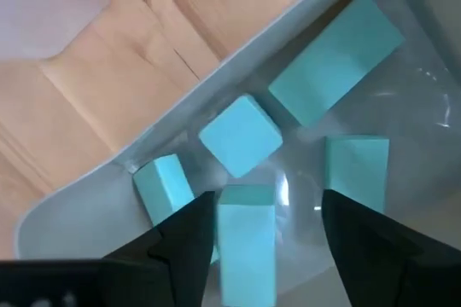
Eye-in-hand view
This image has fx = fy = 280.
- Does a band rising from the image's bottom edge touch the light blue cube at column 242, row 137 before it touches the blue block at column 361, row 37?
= yes
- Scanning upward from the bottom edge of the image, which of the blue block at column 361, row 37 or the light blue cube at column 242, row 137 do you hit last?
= the blue block
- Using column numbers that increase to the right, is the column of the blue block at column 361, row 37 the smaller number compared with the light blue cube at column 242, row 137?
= no
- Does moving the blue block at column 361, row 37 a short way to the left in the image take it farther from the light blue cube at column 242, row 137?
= no
